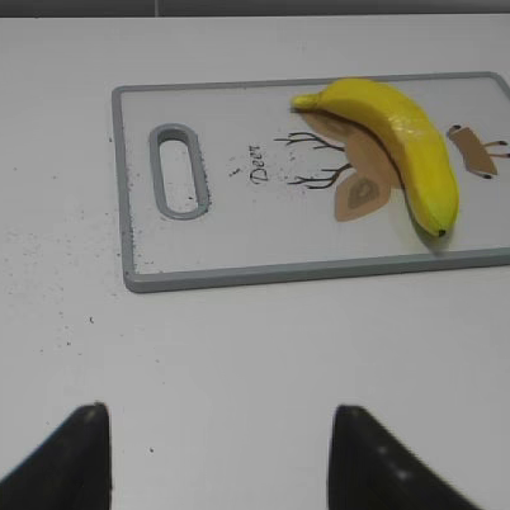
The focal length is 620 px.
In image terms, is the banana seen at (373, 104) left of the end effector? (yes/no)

no

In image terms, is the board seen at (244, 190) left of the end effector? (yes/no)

no

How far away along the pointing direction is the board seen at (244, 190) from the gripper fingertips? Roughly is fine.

0.37 m or so.

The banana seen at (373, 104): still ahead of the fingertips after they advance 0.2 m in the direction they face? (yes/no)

yes

